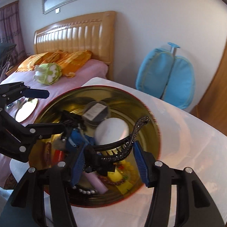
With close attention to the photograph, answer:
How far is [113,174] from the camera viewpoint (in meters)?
0.183

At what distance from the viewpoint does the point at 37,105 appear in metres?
0.638

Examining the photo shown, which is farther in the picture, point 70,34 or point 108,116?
point 70,34

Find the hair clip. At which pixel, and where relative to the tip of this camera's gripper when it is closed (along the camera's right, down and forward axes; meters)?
(120,153), offset (0.010, 0.007, -0.009)

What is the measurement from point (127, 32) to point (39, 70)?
0.912 metres

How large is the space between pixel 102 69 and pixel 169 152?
0.957 m

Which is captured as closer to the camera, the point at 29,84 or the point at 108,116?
the point at 108,116

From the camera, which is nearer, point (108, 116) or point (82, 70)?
point (108, 116)

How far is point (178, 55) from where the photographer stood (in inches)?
21.73

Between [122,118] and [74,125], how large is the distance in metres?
0.137

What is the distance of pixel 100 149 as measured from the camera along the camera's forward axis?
0.127m

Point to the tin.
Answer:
(155,150)

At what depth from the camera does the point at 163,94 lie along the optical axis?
2.435ft

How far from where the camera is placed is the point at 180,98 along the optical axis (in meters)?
0.647

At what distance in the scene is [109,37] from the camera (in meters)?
0.865

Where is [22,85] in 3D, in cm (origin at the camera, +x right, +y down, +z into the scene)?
(-18.4, -5.8, 15.1)

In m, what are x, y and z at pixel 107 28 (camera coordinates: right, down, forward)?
(-0.048, -0.833, 0.796)

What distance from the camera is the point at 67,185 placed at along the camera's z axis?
0.057 metres

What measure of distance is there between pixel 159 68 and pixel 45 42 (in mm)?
1830
